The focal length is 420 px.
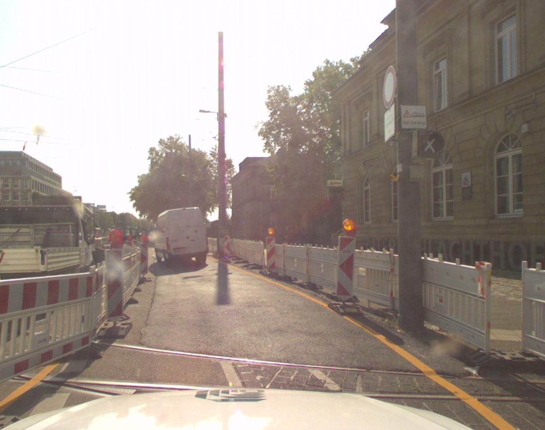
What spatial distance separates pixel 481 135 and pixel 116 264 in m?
13.7

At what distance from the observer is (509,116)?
13.3m

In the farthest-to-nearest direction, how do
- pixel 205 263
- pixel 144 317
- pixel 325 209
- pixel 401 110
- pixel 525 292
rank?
1. pixel 325 209
2. pixel 205 263
3. pixel 144 317
4. pixel 401 110
5. pixel 525 292

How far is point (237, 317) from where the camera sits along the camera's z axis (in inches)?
268

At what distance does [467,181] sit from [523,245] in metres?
3.65

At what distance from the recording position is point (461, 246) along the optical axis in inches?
654

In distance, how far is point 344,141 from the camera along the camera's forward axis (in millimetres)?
27969

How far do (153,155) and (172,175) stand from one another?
246 inches

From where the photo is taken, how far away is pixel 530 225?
1372 centimetres

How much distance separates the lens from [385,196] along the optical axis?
865 inches

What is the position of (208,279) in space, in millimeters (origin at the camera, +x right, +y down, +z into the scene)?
(-2029, 1995, 12943)

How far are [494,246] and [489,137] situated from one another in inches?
145

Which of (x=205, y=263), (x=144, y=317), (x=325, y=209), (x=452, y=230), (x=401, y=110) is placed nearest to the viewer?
(x=401, y=110)

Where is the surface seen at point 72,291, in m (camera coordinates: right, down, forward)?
(-2.34, 0.88, 4.66)

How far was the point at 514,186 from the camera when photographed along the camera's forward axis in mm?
14746

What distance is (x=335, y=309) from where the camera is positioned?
7.43 m

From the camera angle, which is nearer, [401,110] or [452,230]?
[401,110]

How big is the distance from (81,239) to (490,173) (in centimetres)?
1345

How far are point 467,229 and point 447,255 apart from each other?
3.82 ft

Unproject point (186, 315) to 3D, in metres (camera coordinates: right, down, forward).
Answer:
(-1.53, 1.73, 7.21)

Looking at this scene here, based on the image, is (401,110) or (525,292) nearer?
(525,292)

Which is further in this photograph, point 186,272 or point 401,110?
point 186,272

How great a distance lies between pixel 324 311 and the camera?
7317 millimetres
